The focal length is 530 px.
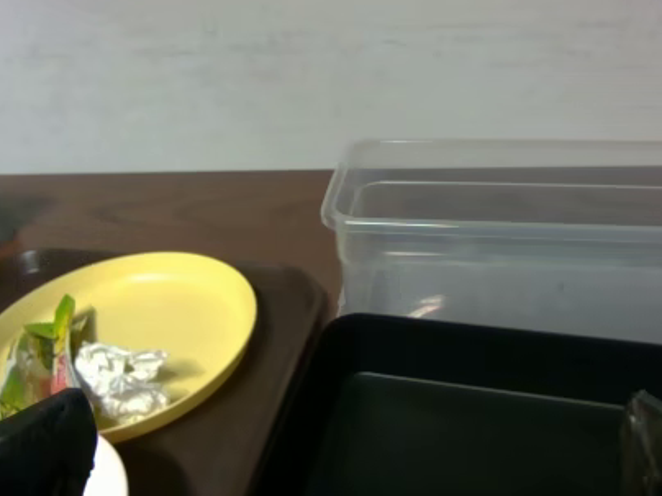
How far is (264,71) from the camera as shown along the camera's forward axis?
0.567 metres

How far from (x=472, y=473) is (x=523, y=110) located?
0.409m

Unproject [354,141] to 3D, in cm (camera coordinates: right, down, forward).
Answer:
(2.7, -11.9, 59.4)

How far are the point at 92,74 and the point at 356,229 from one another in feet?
1.480

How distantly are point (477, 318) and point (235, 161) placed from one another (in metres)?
0.383

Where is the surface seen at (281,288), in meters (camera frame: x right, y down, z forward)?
(-0.038, 0.032, 0.416)

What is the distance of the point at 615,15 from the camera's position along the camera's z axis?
495mm

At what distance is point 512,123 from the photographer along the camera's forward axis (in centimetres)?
56.1

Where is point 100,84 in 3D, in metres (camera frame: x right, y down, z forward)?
(-0.257, -0.184, 0.600)

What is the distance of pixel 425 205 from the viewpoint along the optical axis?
38.2 centimetres

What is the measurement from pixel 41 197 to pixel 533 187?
0.527m

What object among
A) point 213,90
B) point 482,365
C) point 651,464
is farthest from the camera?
point 213,90

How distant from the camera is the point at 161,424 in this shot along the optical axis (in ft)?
0.989

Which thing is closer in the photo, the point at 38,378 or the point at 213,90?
the point at 38,378

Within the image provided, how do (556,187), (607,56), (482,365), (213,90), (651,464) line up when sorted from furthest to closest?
(213,90) > (607,56) > (556,187) > (482,365) > (651,464)

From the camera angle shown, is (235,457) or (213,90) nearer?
(235,457)

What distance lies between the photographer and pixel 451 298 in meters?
0.330

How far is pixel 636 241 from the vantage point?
0.982ft

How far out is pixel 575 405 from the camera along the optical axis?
0.297 metres

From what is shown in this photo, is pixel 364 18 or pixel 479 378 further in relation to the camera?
pixel 364 18

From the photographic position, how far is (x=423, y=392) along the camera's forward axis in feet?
1.035

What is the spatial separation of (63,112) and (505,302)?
21.52 inches

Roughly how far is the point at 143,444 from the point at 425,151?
259 mm
